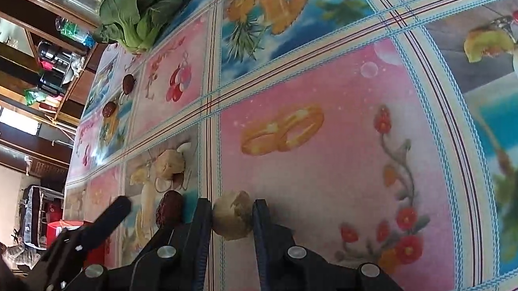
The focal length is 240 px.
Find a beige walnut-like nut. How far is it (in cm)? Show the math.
Location: (169, 163)
Edges: (161, 153), (174, 174)
Size in the image = √((174 − 161)² + (174 − 153)²) = 25 px
Real size ≈ 1.9 cm
Depth = focal length × real size ÷ size in the image = 240 × 1.9 ÷ 25 = 18.2 cm
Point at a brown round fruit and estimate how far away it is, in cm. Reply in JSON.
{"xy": [128, 81], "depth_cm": 32.5}
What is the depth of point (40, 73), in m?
1.596
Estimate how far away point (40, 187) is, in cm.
281.9
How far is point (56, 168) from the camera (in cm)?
323.2
